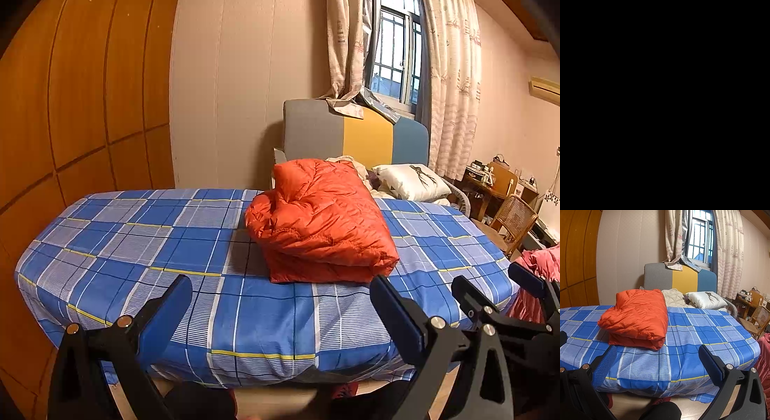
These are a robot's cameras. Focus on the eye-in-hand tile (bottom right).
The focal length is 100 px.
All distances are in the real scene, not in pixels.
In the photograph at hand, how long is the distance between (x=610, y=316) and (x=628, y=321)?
7.0 cm

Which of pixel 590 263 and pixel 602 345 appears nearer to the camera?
pixel 602 345

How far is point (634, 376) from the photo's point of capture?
0.272 metres

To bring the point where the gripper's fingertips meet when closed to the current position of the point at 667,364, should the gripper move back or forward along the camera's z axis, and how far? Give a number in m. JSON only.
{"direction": "forward", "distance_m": 0.196}

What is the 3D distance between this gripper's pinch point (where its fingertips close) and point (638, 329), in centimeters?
20.4

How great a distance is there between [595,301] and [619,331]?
1.642 metres

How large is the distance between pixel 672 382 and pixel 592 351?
33.4cm

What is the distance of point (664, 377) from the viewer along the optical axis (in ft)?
0.937

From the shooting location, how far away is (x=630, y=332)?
12.43 inches

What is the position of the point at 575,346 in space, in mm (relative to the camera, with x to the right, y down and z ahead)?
(-406, 145, 300)

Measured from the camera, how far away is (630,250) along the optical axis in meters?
1.327

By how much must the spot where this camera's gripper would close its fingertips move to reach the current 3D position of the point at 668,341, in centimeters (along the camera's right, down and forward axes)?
(2.6, 7.9, 30.9)

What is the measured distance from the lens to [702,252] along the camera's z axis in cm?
160.1

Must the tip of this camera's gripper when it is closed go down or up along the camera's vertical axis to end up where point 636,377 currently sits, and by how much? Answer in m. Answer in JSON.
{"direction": "down", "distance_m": 0.166}

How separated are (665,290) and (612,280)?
3.408 ft

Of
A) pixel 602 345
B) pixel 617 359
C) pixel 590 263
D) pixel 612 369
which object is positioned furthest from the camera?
pixel 590 263

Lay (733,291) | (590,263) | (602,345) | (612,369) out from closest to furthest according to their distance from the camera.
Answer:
(612,369)
(602,345)
(590,263)
(733,291)

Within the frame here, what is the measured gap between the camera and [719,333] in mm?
527

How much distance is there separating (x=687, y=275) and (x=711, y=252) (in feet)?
2.998

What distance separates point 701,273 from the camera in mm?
1359

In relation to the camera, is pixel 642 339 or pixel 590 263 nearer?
pixel 642 339

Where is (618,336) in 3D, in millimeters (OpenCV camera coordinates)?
(-185, 86, 359)

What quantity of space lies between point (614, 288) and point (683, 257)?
1297 mm

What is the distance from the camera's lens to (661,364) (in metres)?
0.322

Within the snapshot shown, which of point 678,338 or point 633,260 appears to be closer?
point 678,338

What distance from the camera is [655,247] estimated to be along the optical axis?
1.338 m

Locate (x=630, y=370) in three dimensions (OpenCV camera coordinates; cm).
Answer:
(-11.3, 18.5, 28.1)
